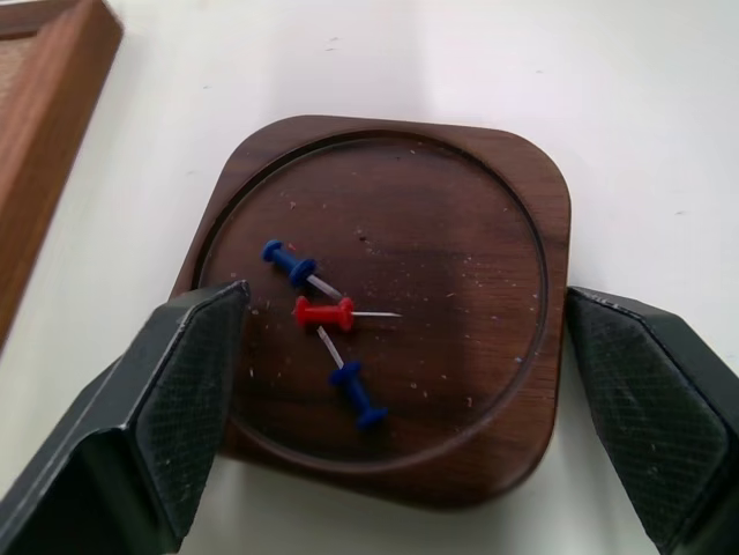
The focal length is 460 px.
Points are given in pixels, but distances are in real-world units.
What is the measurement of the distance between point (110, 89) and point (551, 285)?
6.43 inches

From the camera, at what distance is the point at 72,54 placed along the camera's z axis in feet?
0.486

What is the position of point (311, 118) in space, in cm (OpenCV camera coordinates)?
(-1.4, -4.4, 12.6)

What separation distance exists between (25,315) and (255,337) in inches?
2.91

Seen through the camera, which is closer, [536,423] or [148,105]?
[536,423]

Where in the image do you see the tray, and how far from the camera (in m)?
(461, 220), 0.107 m

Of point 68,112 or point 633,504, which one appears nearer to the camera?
point 633,504

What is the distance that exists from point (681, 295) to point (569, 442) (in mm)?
42

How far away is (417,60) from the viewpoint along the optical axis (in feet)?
0.473

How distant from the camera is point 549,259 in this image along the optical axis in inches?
3.82

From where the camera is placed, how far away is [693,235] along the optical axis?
104mm

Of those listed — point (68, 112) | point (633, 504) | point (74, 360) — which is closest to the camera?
point (633, 504)

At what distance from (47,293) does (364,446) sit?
103 mm

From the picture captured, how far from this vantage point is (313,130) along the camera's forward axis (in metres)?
0.124

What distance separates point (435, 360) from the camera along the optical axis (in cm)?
9.4

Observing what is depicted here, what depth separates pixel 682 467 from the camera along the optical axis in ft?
0.206

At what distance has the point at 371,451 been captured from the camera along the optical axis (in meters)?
0.088

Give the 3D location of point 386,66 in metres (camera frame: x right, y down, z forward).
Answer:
(0.008, -0.068, 0.146)
